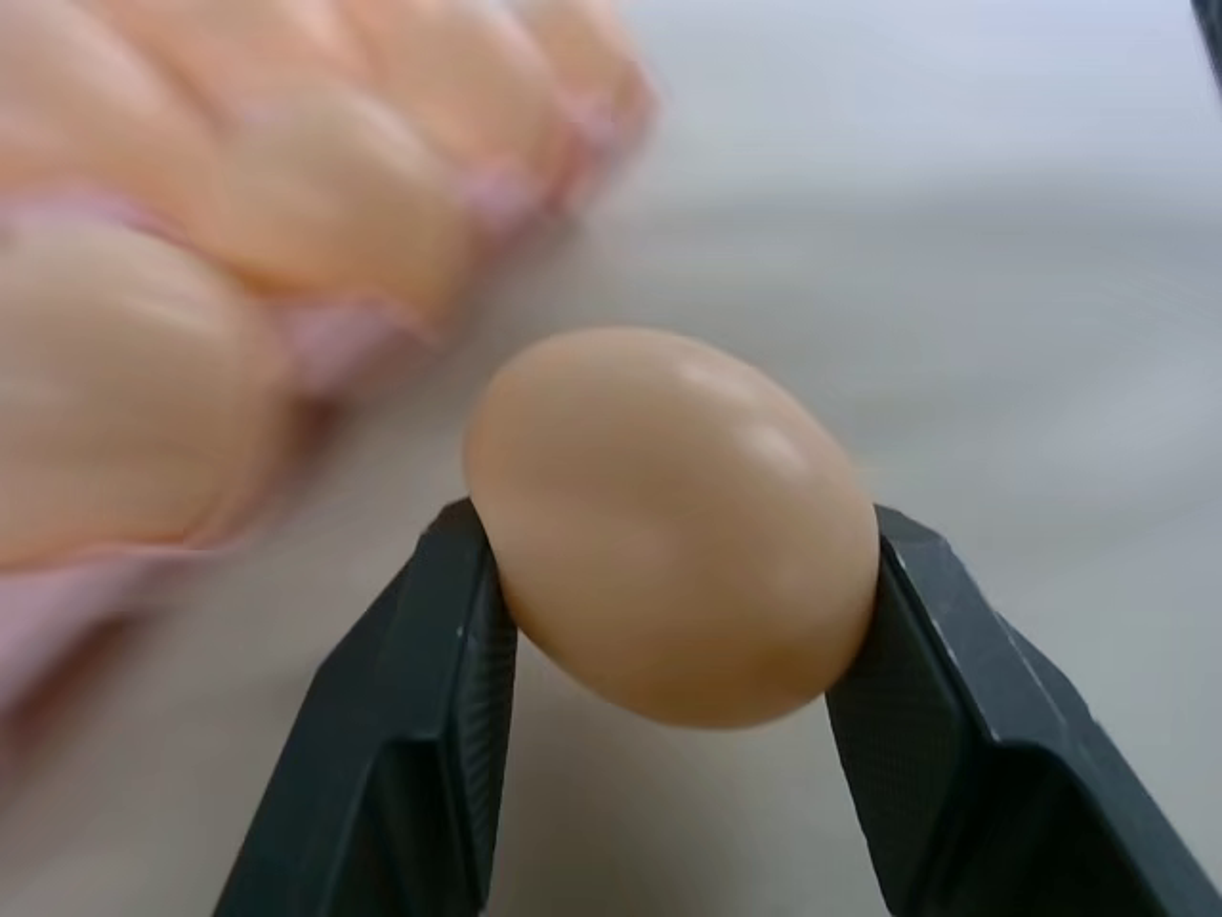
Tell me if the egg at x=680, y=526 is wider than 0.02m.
yep
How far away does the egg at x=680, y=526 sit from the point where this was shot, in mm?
Looks like 71mm.
